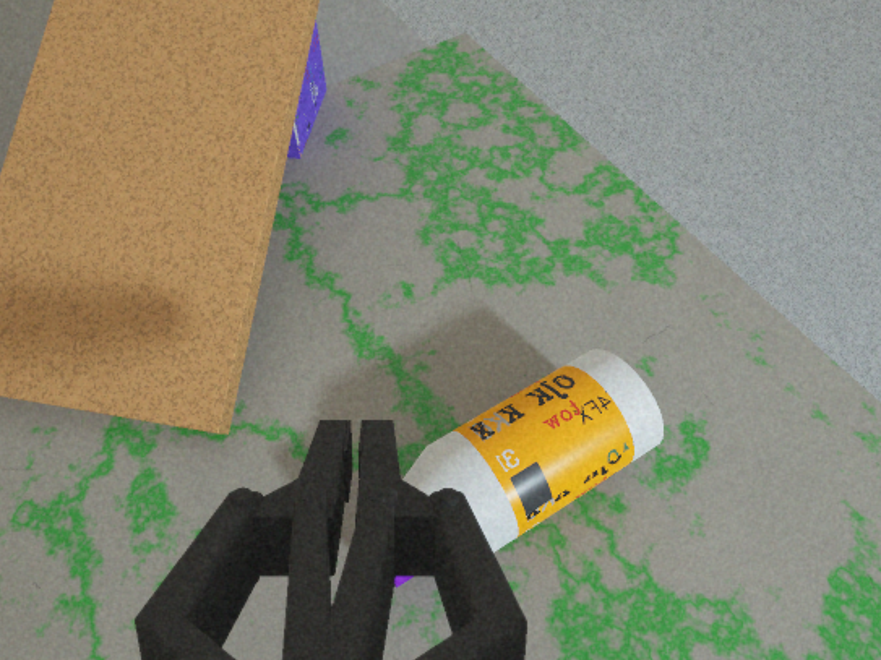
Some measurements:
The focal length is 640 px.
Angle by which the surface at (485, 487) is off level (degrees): 17°
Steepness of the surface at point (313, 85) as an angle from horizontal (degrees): 90°
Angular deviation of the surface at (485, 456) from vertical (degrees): 84°
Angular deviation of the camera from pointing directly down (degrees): 32°
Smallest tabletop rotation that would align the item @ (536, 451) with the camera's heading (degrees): 55°
